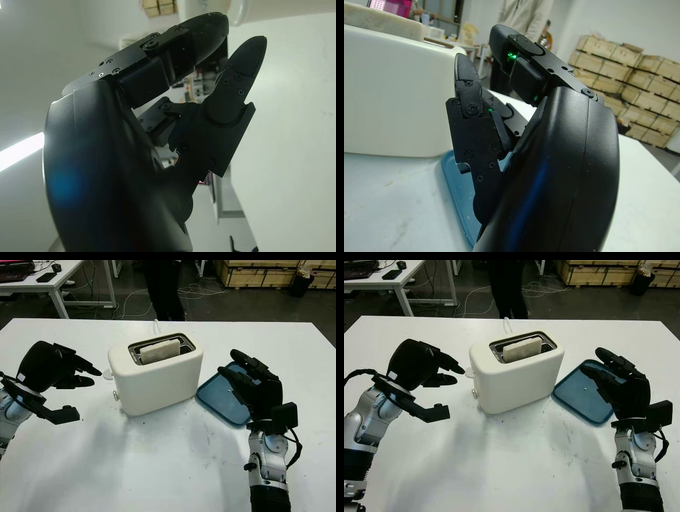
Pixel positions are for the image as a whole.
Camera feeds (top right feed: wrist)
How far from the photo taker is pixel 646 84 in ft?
7.541

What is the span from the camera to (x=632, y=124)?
8.768ft

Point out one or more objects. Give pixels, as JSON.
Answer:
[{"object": "tray", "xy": [457, 184]}, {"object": "toaster", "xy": [391, 94]}]

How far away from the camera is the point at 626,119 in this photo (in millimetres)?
2650

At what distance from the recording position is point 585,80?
8.848 feet

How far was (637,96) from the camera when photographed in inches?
95.11

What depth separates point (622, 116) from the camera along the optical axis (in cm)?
265.3
